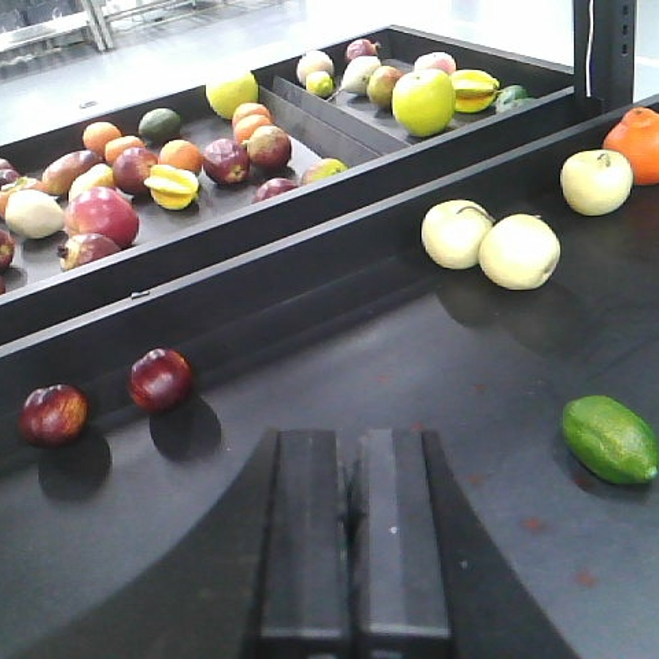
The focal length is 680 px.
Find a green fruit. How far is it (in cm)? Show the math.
Location: (608, 438)
Endpoints: (590, 468), (632, 412)
Size in the image = sqrt((632 - 590)^2 + (468 - 412)^2) = 70 px
Actual size ≈ 5.3 cm
Depth = focal length * actual size / size in the image = 680 * 5.3 / 70 = 51.5 cm
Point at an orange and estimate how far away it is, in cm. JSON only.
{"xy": [645, 136], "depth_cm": 85.4}
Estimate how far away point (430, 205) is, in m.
0.869
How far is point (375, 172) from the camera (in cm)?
94.6
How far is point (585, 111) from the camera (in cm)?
101.0
